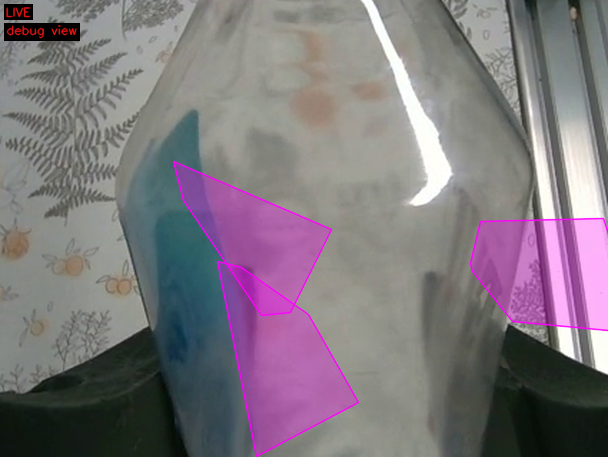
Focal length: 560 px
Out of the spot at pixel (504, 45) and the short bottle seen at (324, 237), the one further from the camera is the spot at pixel (504, 45).
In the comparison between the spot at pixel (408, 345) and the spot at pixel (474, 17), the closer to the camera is the spot at pixel (408, 345).
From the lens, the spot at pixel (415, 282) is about 2.6 in away.
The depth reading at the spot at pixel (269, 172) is 2.5 in.
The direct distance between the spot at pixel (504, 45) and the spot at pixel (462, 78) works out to 13.4 in.
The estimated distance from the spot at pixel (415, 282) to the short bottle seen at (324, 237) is 0.5 in.
